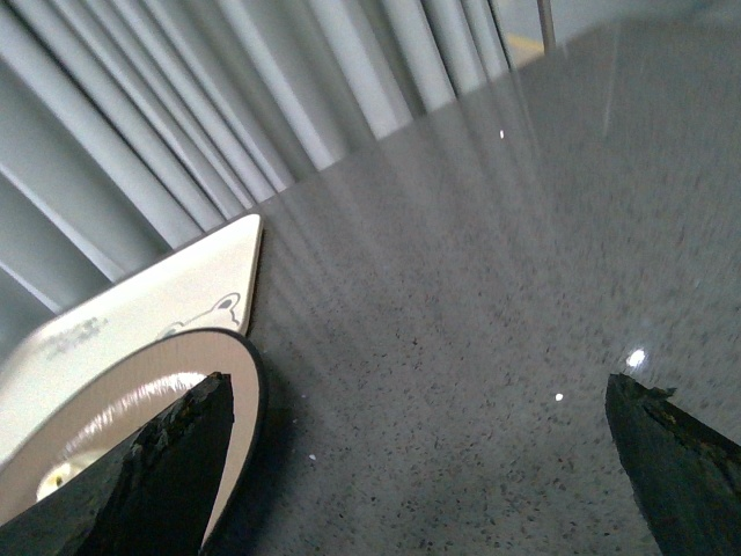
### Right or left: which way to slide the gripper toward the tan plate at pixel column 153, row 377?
left

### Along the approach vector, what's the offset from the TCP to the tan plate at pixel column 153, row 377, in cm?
17.6 cm

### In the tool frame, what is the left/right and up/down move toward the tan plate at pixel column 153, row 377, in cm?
left by 16.5 cm; down by 15.4 cm

